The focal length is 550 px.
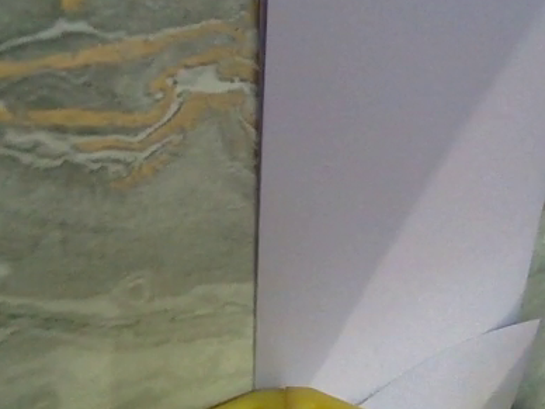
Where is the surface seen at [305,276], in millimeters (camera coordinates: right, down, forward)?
(5, 12, 92)

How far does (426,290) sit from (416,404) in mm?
30

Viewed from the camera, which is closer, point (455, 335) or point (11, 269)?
point (11, 269)

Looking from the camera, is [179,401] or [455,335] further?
[455,335]

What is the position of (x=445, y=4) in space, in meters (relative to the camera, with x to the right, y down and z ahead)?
(0.033, -0.037, 0.103)

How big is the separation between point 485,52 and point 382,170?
0.04 meters

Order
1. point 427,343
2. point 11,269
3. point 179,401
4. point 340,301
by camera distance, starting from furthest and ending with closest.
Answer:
point 427,343
point 340,301
point 179,401
point 11,269

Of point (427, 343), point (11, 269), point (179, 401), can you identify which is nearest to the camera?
point (11, 269)

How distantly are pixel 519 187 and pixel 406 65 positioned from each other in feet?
0.22

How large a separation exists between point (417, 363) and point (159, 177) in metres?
0.09

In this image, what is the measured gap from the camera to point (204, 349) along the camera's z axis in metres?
0.08

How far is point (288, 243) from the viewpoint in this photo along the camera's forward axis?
0.285ft

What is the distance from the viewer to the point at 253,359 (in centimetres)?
8.7

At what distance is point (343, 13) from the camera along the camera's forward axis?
3.32 inches

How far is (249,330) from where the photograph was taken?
8.5 centimetres

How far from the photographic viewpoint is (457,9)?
106 millimetres

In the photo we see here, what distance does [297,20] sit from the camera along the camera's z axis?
3.07 inches

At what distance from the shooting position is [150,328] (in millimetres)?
72

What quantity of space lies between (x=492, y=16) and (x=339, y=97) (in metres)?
0.05

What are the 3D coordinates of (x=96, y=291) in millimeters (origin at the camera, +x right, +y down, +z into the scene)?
(-21, 10, 65)

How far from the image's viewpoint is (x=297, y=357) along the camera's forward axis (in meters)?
0.10

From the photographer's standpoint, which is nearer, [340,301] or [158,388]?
[158,388]
